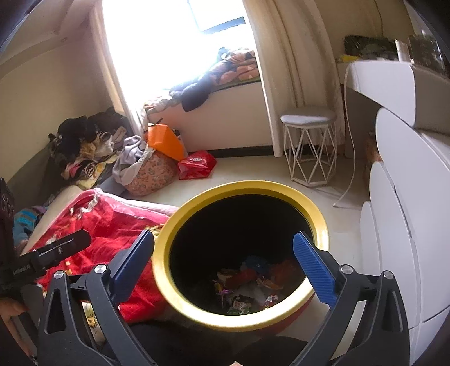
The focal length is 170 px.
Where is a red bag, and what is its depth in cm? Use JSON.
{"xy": [197, 165], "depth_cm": 148.2}
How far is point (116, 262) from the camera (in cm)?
7.2
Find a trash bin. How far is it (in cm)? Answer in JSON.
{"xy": [166, 267], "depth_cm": 22.3}
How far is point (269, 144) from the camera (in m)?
1.39
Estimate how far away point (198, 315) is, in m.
0.15
